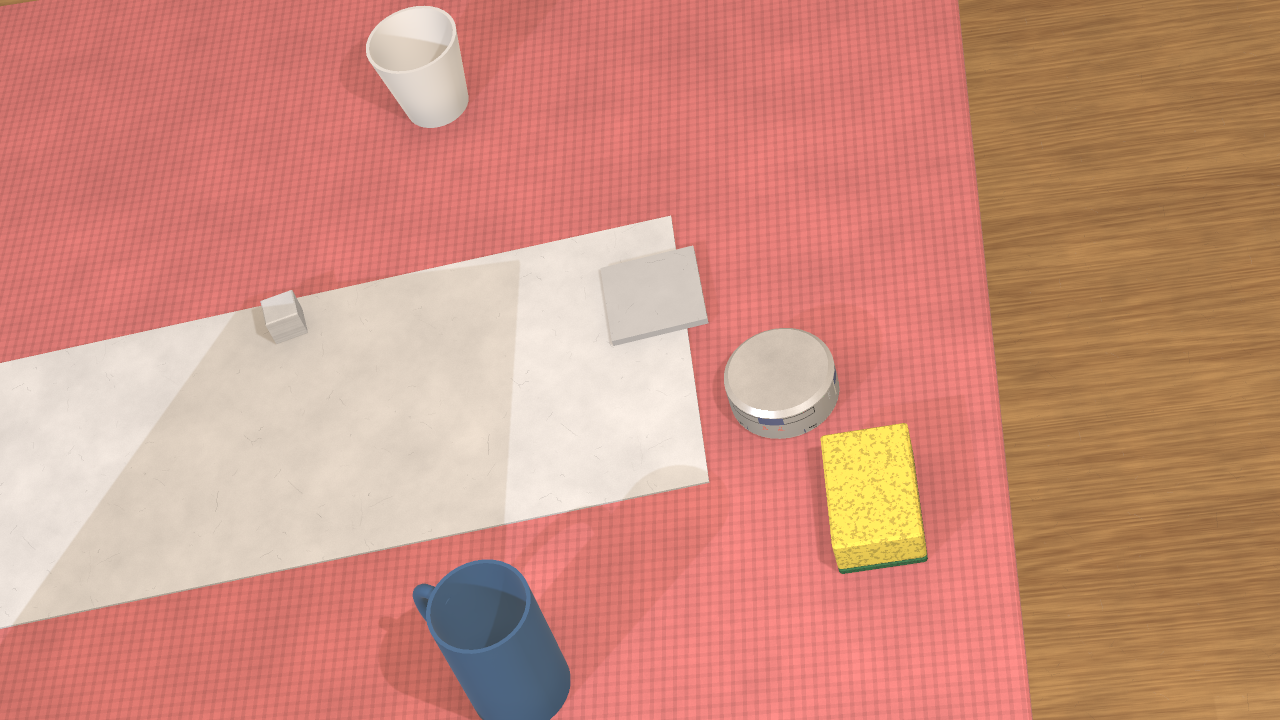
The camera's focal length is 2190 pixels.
<question>The cube near x=284, y=317 — depth? (in cm) Return JSON.</question>
<answer>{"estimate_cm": 181}</answer>
<question>Estimate the camera's range to the cup near x=421, y=64. (in cm) Return JSON.</question>
<answer>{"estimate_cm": 196}</answer>
<question>what depth is the sponge near x=873, y=499 at
(in cm) Return JSON.</question>
<answer>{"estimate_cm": 157}</answer>
<question>Work out how far the point at x=290, y=27 is from the camera's viewpoint. (in cm) Return JSON.</question>
<answer>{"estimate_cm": 207}</answer>
<question>I'd like to know the distance between the sponge near x=873, y=499 and the cup near x=421, y=64. (in cm) Return JSON.</question>
<answer>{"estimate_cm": 65}</answer>
<question>Length of the straight line joining the cube near x=284, y=317 and the mug near x=484, y=619? (in cm) Return JSON.</question>
<answer>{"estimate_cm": 37}</answer>
<question>From the camera's point of view, which is nearer: the point at x=426, y=64 or the mug near x=484, y=619? Return JSON.</question>
<answer>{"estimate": "mug near x=484, y=619"}</answer>
